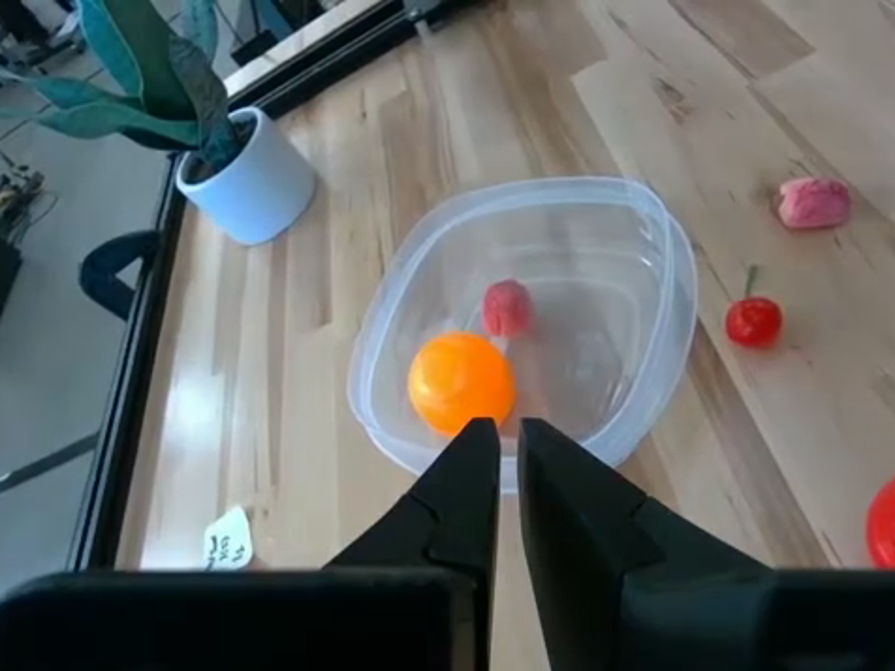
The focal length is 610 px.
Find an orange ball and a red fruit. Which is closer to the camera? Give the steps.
Orange ball: at (459, 376), depth ≈ 29.6 cm
Red fruit: at (504, 301), depth ≈ 34.8 cm
Depths: 29.6 < 34.8
Closer to the camera: orange ball
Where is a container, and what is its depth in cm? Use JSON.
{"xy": [576, 235], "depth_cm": 36.5}
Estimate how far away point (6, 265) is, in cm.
321.8
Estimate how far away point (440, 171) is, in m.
0.463
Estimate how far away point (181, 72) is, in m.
0.408
